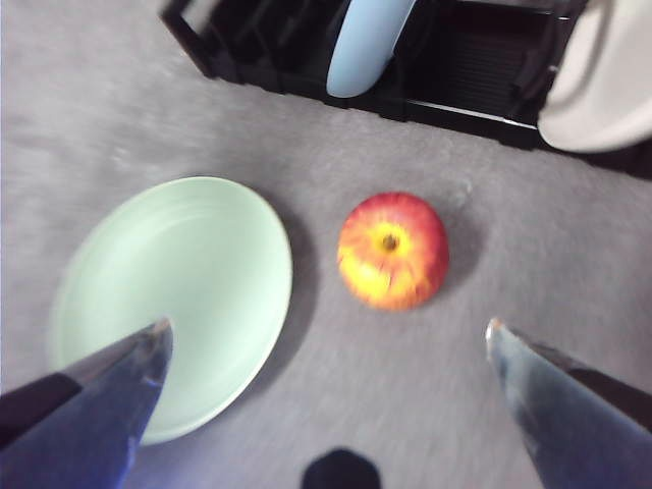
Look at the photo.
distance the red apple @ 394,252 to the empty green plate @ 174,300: 19.6 cm.
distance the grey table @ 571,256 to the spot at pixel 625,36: 14.3 cm.
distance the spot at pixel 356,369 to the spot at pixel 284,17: 29.4 cm.
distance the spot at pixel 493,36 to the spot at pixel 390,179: 14.8 cm.
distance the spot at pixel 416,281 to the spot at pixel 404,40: 16.8 cm.
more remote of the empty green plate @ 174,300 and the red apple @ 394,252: The empty green plate.
